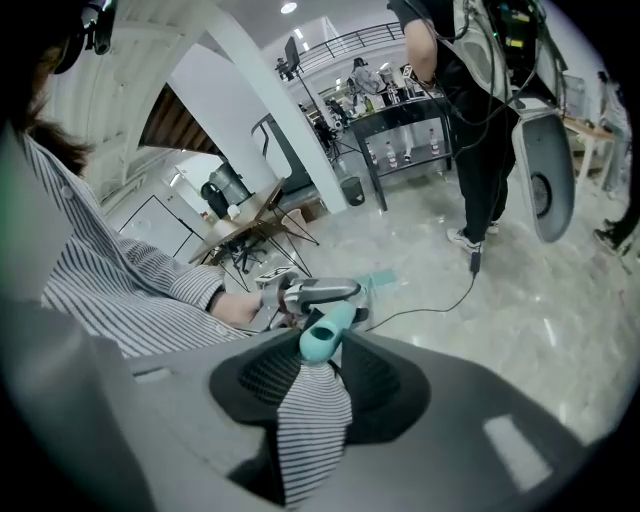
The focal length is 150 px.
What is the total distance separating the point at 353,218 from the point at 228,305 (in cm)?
153.3

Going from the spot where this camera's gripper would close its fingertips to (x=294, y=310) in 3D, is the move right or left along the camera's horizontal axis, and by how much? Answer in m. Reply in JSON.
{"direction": "left", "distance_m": 0.035}

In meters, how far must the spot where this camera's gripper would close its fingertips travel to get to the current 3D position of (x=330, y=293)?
0.097

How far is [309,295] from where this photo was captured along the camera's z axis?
0.212 metres

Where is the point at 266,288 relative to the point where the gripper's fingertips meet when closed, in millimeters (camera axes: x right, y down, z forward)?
(-75, -2, 109)

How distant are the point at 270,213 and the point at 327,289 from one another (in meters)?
2.095

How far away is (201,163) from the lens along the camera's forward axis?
278.2 cm

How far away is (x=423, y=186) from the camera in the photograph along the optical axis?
1368 mm

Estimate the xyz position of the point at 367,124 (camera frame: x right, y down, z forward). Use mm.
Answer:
(329, -933, 854)

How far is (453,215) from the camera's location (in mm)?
993

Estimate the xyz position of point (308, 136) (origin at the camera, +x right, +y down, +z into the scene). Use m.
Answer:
(-0.122, -1.121, 1.209)

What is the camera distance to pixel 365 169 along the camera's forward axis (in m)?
1.556

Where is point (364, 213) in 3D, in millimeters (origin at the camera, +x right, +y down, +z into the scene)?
(461, -444, 1550)

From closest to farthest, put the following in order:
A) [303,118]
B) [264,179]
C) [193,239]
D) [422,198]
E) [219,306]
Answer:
[219,306]
[303,118]
[422,198]
[264,179]
[193,239]

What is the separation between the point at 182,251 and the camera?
2.777 meters

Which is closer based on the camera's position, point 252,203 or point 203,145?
point 252,203

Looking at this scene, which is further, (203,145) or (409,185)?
(203,145)

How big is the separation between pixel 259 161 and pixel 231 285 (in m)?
1.801

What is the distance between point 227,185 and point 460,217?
3634mm

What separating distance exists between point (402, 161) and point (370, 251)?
897mm

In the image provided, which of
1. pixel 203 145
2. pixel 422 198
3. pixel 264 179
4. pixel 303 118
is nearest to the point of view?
pixel 303 118

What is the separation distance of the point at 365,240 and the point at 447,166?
1.426 meters

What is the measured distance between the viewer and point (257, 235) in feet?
7.256

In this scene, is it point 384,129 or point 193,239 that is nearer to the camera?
point 384,129

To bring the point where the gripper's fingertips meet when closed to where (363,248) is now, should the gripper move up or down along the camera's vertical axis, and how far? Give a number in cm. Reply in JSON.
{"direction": "up", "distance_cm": 10.8}

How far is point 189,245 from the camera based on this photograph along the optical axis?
9.561 ft

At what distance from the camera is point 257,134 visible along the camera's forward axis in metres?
1.547
